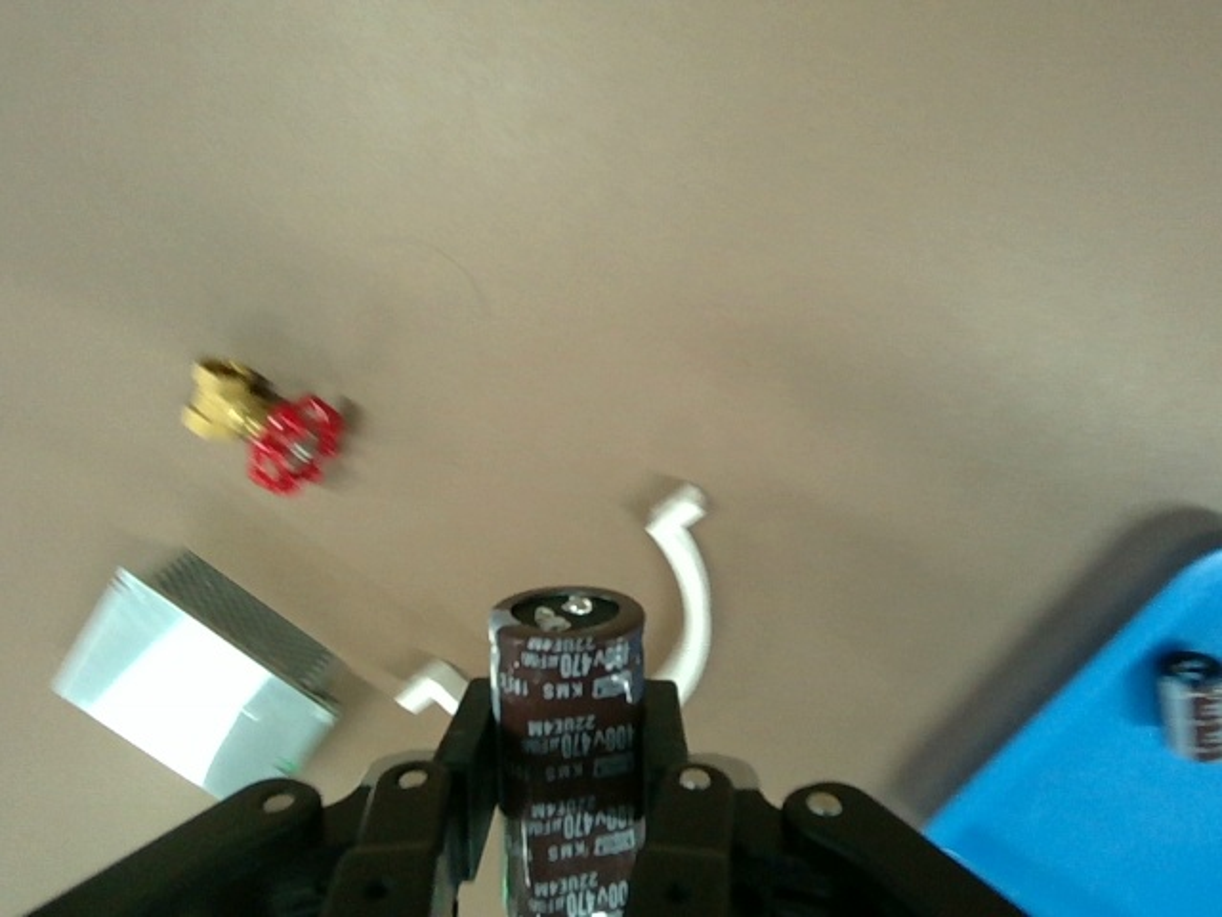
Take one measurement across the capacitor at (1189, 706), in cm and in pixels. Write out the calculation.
Physical span ≈ 5.1 cm
Opposite edges: (1189, 652), (1189, 757)
Apparent span = 757 - 652 = 105 px
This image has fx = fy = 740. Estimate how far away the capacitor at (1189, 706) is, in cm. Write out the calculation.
Distance from the camera = focal length · physical span / apparent span = 740 · 5.1 / 105 = 35.9 cm
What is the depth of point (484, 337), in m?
0.359
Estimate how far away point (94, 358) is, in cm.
38.1
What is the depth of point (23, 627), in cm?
43.8
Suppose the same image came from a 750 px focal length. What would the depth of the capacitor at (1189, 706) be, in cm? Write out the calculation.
Distance from the camera = focal length · physical span / apparent span = 750 · 5.1 / 105 = 36.4 cm
